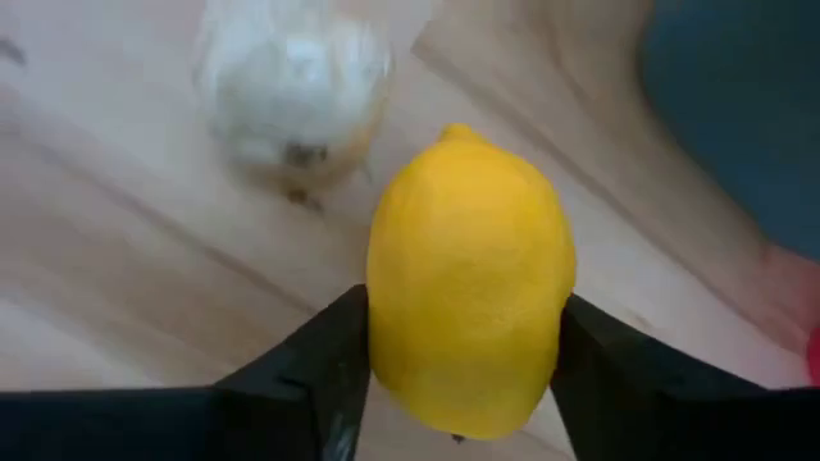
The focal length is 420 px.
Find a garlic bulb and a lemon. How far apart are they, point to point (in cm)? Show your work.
Garlic bulb: at (288, 83), depth ≈ 8.0 cm
Lemon: at (468, 268), depth ≈ 8.2 cm
Difference across the image ≈ 5.0 cm
Depth difference = 8.2 - 8.0 = 0.2 cm
Total distance = √(difference across the image² + depth difference²) = √(5.0² + 0.2²) = 5.0 cm
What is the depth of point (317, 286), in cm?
11.8
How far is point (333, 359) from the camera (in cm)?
7.2
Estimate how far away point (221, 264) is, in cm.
11.2
